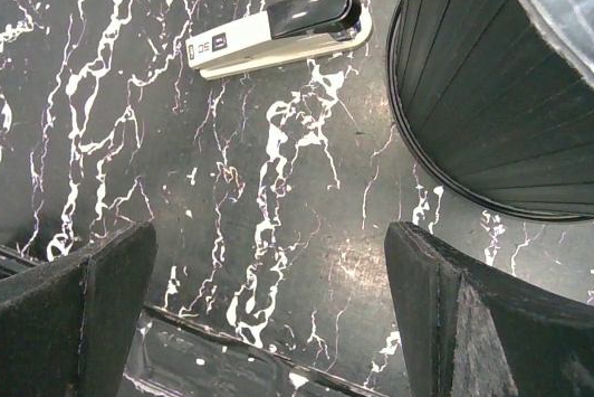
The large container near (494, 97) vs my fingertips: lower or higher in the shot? Higher
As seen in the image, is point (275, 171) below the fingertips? No
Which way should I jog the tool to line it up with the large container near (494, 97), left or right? Right
